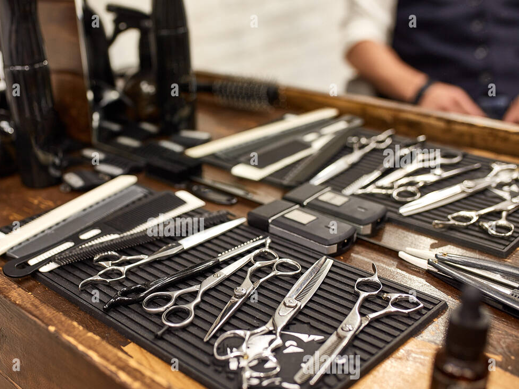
Tell me the distance between the camera and the fine tooth comb at column 109, row 230. I need it in centimetres. Digits only. 83
Identify the one closer to the camera: the small oil bottle at column 459, row 379 or the hair cutting scissors at column 200, row 290. small oil bottle
For this photo, is pixel column 376, row 300 or pixel column 29, row 177 closer to the camera? pixel column 376, row 300
